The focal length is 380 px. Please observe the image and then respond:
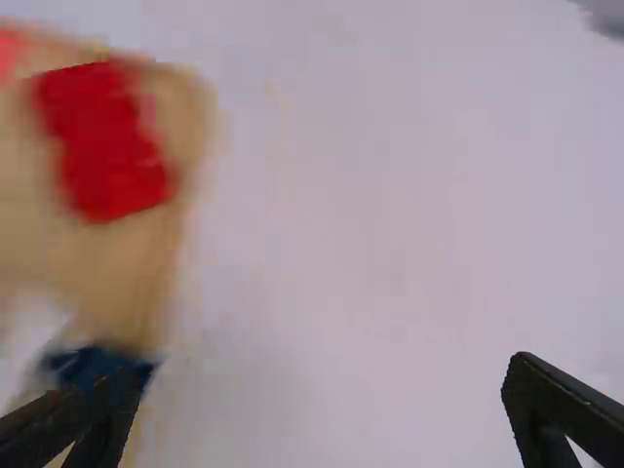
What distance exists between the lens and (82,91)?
8.95 inches

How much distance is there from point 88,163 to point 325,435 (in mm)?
213

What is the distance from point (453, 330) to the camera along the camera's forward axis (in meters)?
0.259

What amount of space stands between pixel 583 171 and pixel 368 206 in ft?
0.656

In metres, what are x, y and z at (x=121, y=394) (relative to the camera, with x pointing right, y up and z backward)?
(-0.046, -0.036, -0.087)

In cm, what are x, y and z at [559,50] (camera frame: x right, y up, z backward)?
(22.3, 17.5, -35.2)

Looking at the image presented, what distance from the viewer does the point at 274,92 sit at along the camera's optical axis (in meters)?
0.276

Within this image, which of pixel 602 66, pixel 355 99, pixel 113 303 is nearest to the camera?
pixel 113 303

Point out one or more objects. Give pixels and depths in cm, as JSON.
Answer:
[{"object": "red block", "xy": [108, 146], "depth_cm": 22.6}]

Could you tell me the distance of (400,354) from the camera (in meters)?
0.247

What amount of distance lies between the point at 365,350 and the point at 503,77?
26.3 cm

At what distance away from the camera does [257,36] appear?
28.5 cm

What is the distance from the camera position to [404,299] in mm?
257

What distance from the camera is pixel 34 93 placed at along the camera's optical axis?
234 millimetres

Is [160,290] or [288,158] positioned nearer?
[160,290]

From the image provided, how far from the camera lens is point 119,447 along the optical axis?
0.087 m

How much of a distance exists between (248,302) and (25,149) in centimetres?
16.3
